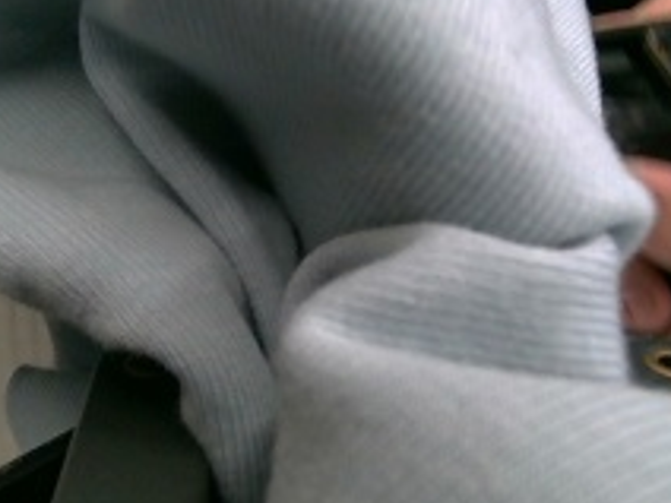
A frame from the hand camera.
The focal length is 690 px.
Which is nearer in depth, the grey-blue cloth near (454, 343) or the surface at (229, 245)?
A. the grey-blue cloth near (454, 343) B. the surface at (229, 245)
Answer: A
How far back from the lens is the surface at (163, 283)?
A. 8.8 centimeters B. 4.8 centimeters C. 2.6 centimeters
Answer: A
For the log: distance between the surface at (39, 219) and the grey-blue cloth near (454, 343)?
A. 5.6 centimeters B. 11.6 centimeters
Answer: A
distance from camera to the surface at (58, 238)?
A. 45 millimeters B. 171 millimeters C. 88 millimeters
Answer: C
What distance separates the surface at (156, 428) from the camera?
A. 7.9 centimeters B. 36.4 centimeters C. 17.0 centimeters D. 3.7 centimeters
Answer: A
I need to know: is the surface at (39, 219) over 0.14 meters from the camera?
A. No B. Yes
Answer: A
